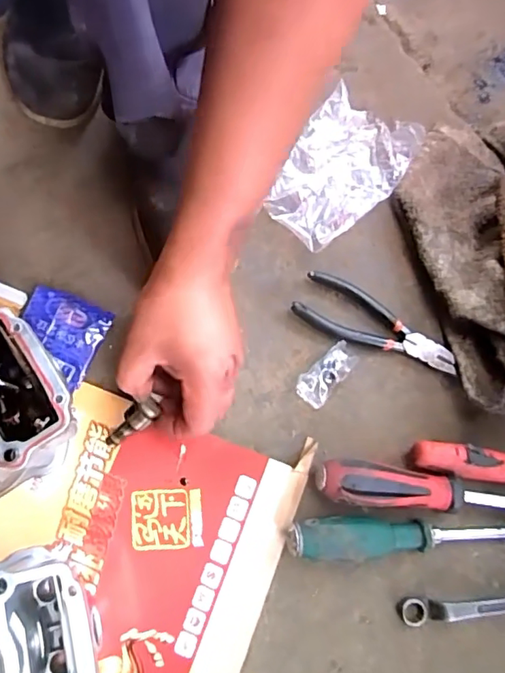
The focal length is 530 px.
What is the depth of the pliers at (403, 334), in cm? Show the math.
Edge pixels: (307, 274), (456, 375)
Physical size across the view: about 15.9 cm
Size in pixels = sqrt((456 - 307)^2 + (375 - 274)^2) = 180 px
Depth = focal length * physical size / size in pixels = 530 * 15.9 / 180 = 46.8 cm
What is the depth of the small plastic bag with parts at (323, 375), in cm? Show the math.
Edge pixels: (347, 344), (301, 400)
Physical size across the view: about 6.2 cm
Size in pixels = sqrt((347 - 301)^2 + (400 - 344)^2) = 72 px
Depth = focal length * physical size / size in pixels = 530 * 6.2 / 72 = 45.6 cm
